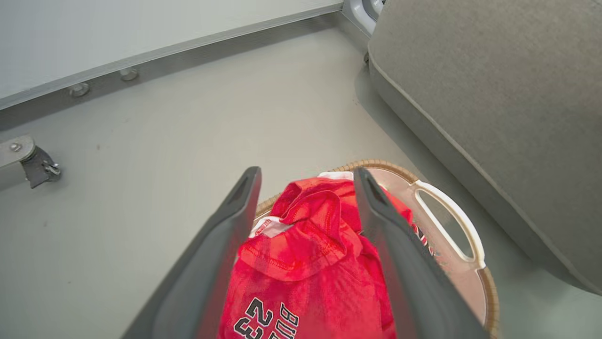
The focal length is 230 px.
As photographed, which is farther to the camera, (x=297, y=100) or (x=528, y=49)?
(x=297, y=100)

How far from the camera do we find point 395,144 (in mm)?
493

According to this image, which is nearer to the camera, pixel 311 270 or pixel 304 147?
pixel 311 270

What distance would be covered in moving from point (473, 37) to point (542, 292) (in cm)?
45.3

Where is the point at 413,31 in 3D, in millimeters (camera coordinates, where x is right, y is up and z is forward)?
(170, 198, 340)

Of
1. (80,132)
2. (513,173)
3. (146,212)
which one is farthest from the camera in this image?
(80,132)

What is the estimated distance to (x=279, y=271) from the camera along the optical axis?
0.777ft

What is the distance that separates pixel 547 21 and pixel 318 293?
1.228 feet

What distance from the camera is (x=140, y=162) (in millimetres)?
418

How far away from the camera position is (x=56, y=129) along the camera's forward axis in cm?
43.2

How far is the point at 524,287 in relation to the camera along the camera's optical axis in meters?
0.378

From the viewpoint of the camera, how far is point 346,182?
262mm

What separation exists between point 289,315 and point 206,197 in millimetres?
245

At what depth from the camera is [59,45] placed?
352 mm

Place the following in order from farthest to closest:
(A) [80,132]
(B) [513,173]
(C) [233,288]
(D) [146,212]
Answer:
(A) [80,132] > (D) [146,212] > (B) [513,173] > (C) [233,288]

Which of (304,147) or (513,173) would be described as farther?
(304,147)

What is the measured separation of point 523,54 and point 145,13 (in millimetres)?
563

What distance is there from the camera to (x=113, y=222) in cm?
36.6

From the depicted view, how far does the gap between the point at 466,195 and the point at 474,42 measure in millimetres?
296

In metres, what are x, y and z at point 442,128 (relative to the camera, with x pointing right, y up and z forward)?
(0.230, 0.055, 0.367)

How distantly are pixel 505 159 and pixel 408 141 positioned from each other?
206 mm

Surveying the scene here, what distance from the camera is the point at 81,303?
1.015 feet

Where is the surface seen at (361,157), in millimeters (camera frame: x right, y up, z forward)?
(124, 8, 468)
